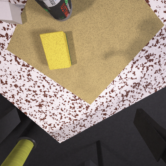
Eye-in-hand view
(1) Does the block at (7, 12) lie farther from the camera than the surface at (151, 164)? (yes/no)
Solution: No.
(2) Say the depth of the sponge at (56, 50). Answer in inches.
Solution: 9.5 in.
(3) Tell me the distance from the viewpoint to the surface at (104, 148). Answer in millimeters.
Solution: 1561 mm.
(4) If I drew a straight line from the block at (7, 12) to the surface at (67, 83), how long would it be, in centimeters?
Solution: 23.3 cm.
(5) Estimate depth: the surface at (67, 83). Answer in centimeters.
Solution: 31.7 cm.
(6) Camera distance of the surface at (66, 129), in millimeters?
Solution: 396 mm.
